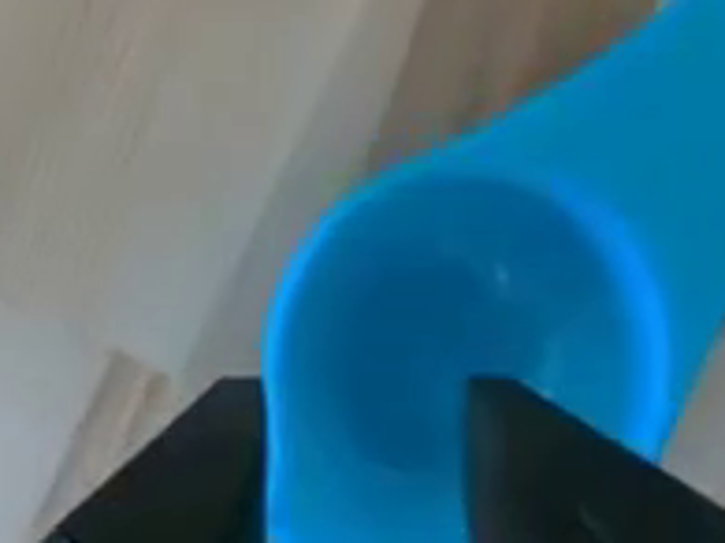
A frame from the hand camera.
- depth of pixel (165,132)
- 7.7 inches
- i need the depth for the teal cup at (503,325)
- 7.9 inches
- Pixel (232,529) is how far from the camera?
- 3.0 inches
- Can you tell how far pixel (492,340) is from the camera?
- 7.9 inches
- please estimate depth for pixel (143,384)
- 7.8 inches
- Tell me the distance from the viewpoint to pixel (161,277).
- 7.8 inches
